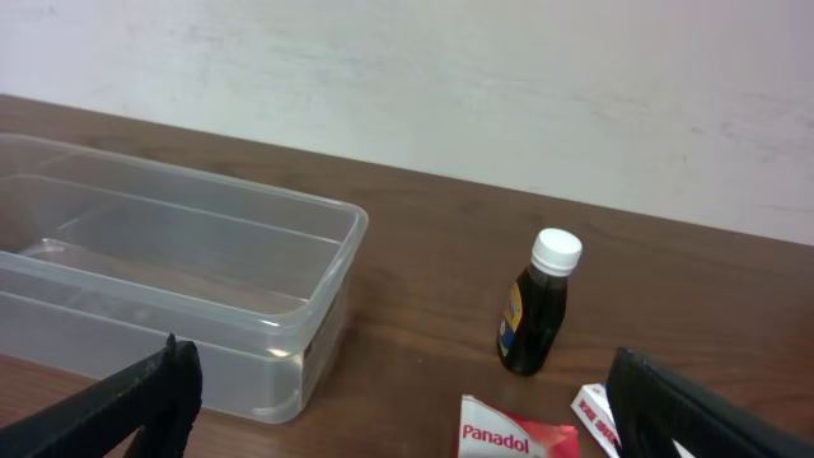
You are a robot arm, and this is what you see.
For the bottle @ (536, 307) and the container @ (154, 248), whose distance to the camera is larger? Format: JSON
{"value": "container"}
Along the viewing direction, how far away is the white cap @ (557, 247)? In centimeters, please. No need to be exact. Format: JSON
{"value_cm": 27}
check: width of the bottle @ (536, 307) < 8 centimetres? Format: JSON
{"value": true}
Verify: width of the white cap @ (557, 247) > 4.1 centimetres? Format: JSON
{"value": false}
